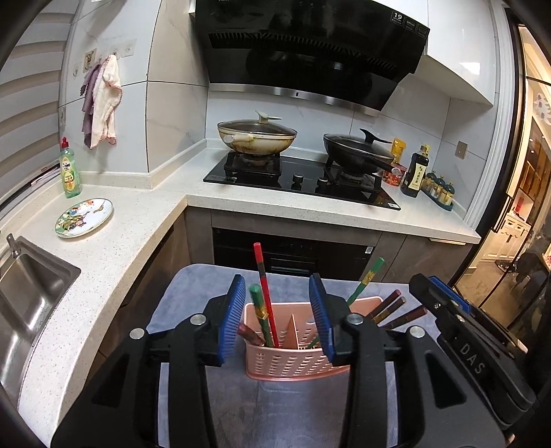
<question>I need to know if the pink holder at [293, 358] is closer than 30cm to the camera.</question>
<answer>Yes</answer>
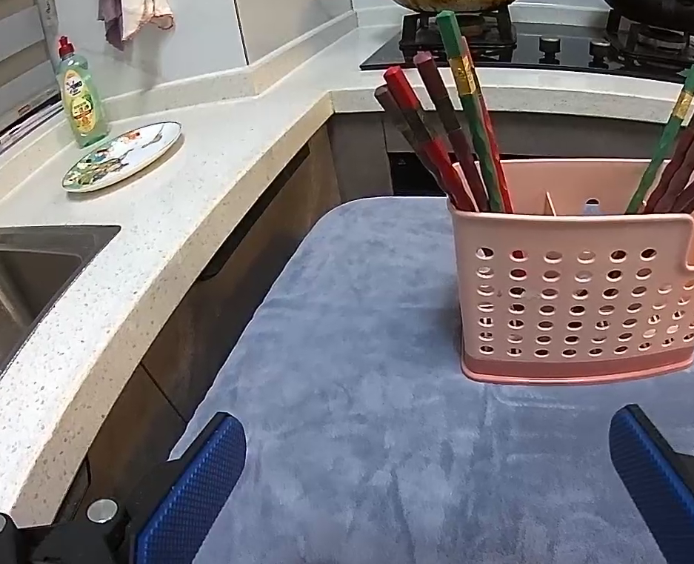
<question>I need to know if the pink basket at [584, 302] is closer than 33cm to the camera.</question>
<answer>Yes</answer>
